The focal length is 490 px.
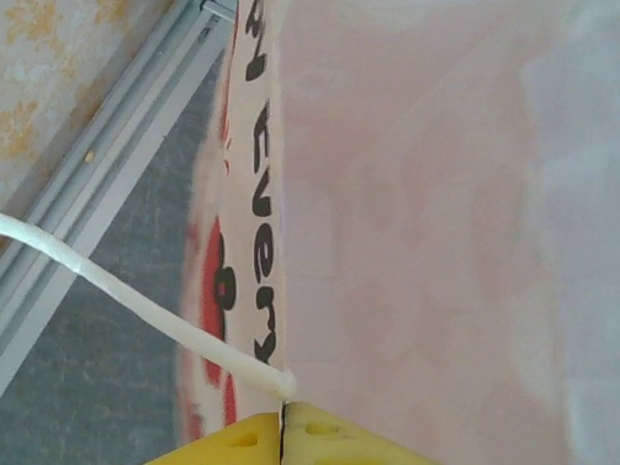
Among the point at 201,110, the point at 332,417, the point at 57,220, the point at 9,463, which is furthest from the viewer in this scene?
the point at 201,110

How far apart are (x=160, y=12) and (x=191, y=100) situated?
129 mm

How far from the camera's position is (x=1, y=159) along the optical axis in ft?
1.147

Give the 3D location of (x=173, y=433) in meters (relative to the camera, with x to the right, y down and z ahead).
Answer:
(-0.100, 0.147, 0.343)

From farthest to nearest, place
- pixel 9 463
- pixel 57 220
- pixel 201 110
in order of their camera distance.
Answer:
pixel 201 110, pixel 57 220, pixel 9 463

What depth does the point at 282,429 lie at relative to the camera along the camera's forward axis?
77 millimetres

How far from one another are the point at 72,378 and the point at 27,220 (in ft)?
0.453

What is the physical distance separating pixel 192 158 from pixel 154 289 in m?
0.112

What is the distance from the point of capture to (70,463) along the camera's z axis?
1.072ft

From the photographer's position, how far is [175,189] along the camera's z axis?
0.390m

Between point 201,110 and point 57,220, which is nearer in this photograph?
point 57,220

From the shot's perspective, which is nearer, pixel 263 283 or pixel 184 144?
pixel 263 283

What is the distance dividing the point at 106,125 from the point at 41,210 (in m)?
0.091

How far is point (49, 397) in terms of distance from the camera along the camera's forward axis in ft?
1.100

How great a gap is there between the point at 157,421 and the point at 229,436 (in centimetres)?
30.5

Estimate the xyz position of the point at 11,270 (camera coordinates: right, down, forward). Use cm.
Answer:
(-23.6, 3.0, 36.8)

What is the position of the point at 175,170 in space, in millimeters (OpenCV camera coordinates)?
(-110, -50, 394)

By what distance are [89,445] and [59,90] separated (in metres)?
0.273

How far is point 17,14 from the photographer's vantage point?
29.9 cm

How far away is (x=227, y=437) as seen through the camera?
0.075 metres

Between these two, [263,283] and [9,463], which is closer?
[263,283]

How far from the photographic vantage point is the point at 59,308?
13.87 inches

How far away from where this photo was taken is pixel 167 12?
0.467 metres
